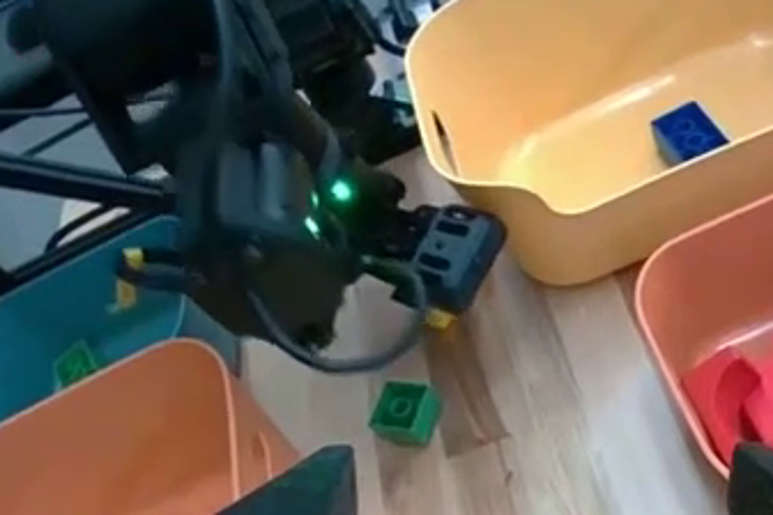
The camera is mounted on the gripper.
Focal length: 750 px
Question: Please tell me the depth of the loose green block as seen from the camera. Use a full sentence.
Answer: The image puts the loose green block at a depth of 17.5 inches.

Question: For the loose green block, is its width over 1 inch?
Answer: Yes.

